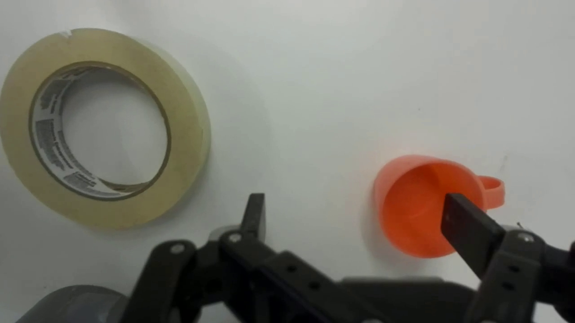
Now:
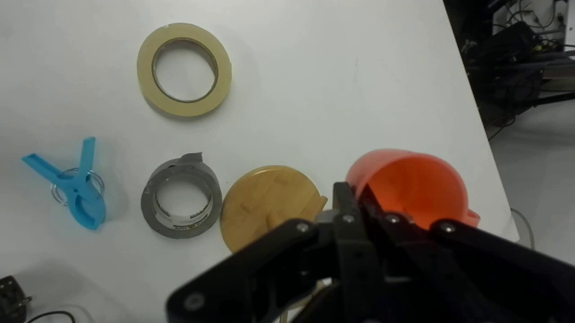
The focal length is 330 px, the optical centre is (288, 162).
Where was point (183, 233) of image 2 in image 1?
out of view
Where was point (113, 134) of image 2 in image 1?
out of view
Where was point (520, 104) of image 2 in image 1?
out of view
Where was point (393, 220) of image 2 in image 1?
on the gripper
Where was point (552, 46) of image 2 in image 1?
out of view
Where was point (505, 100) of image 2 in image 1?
out of view
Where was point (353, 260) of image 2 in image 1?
on the gripper
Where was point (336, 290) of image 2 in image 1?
on the gripper
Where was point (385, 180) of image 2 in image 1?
moved
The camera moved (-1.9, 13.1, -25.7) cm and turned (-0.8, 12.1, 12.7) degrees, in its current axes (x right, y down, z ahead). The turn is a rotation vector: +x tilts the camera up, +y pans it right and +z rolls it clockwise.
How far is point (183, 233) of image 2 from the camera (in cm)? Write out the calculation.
In image 1: out of view, so can't triangulate
Depth ≈ 44.0 cm
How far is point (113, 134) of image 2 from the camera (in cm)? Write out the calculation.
In image 1: out of view, so can't triangulate
Depth ≈ 43.7 cm
